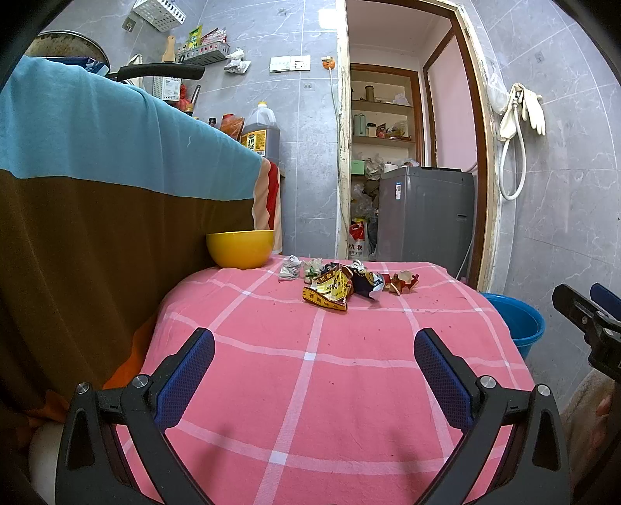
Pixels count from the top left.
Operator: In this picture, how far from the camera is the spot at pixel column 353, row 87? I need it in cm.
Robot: 185.6 cm.
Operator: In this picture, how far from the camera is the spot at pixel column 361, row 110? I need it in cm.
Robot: 194.1 cm.
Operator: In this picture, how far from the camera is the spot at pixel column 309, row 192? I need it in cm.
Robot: 87.4 cm.
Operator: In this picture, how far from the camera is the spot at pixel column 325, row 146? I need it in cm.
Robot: 82.9 cm.
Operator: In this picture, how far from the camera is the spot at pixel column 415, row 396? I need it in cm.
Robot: 14.9 cm.
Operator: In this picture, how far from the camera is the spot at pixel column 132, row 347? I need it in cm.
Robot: 18.9 cm.
